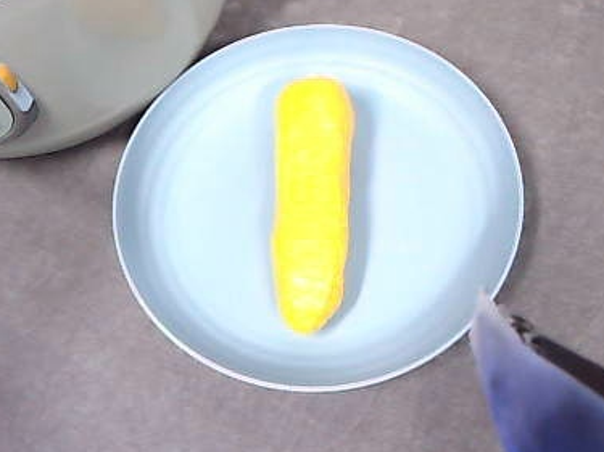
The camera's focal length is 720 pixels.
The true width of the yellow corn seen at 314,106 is 1.3 inches.
